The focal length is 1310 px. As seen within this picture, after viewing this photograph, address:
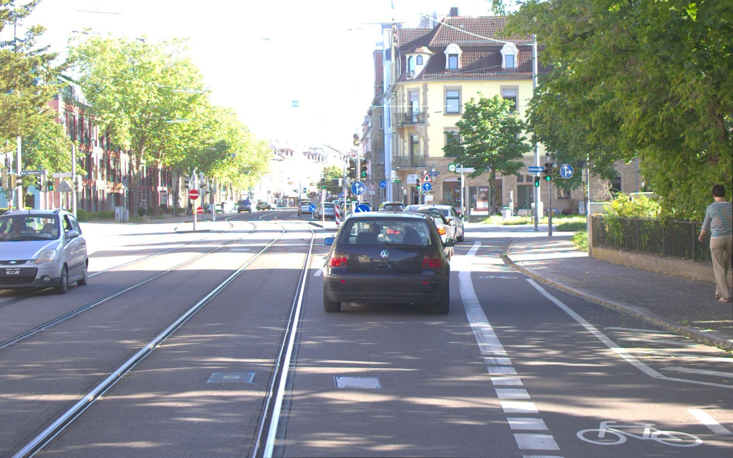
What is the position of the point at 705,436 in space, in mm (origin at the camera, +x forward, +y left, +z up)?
(8857, -2313, -1423)

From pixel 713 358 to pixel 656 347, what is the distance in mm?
1015

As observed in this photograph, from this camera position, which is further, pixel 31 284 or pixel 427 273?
pixel 31 284

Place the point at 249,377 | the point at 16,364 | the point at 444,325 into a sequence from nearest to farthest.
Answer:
the point at 249,377
the point at 16,364
the point at 444,325

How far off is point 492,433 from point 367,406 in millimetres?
1376

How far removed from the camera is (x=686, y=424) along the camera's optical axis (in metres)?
9.26

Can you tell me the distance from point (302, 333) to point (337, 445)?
7.08 m

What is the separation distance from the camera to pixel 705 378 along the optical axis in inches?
459

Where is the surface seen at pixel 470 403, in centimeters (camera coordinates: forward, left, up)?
(1007, -82, -137)

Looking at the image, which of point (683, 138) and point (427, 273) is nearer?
point (427, 273)

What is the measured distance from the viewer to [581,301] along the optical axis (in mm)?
20088

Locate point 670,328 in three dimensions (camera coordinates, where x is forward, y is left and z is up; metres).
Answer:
(16.12, -3.77, -1.28)

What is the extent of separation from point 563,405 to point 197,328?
6.83 m

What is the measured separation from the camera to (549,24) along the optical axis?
69.6ft

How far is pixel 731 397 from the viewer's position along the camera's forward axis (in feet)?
34.5

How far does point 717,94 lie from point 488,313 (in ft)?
15.7

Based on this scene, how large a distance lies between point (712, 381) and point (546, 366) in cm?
158

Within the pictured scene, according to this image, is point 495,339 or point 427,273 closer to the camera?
point 495,339

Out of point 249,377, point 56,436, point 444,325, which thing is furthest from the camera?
point 444,325

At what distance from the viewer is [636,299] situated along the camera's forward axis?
20.2 metres

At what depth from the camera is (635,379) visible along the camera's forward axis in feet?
38.1

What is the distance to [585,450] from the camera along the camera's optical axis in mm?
8240

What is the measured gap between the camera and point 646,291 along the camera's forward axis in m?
21.7
